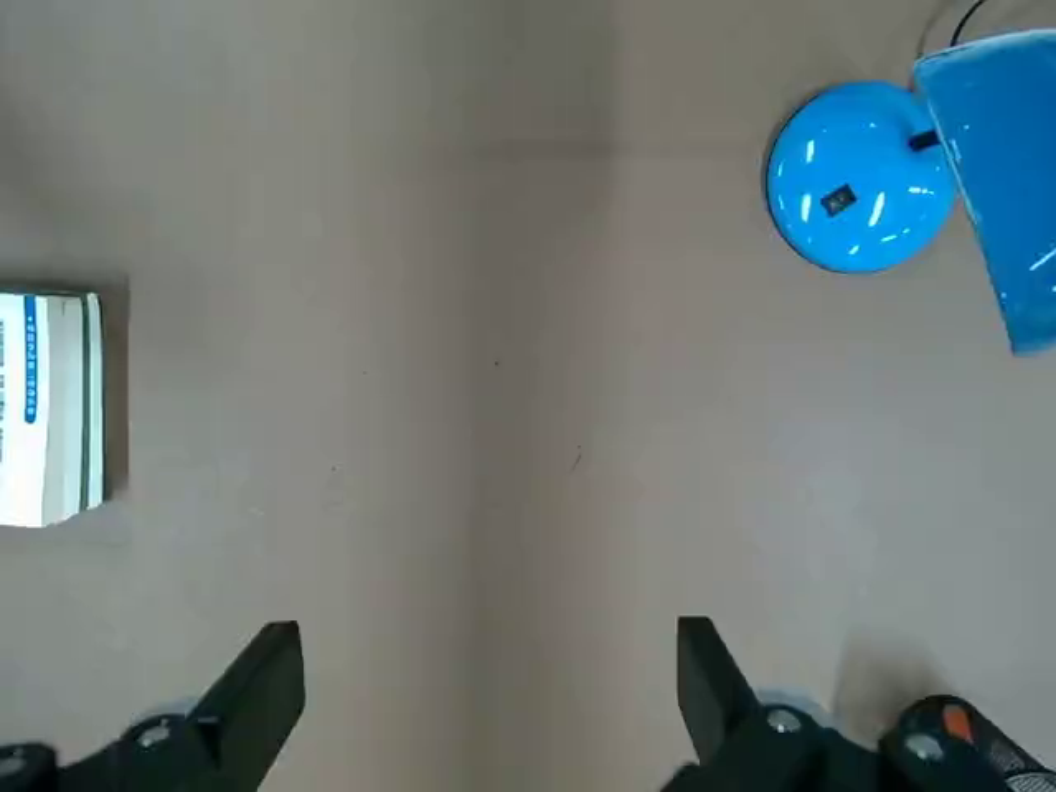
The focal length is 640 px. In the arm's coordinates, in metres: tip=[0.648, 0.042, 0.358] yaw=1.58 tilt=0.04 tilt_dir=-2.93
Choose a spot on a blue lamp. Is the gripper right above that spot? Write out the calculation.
Blue lamp: at (858, 198)
Spot straight below the gripper: (524, 434)
Offset right in the picture ≈ 0.247 m
Offset up in the picture ≈ 0.174 m
Picture right, in the arm's axes = (cos(yaw), sin(yaw)) = (cos(1.58), sin(1.58)) = (-0.009, 1.000)
Picture up, in the arm's axes = (-sin(yaw), cos(yaw)) = (-1.000, -0.009)
Move = offset right × picture right + offset up × picture up = 0.247 × (-0.009, 1.000) + 0.174 × (-1.000, -0.009) = (-0.176, 0.245) m
Goal = tip + move = (0.648, 0.042) + (-0.176, 0.245) = (0.472, 0.287) m
Distance to move = √((-0.176)² + 0.245²) = 0.302 m
Lined up (within 0.02 m)? 0.302 ≥ 0.02, so no
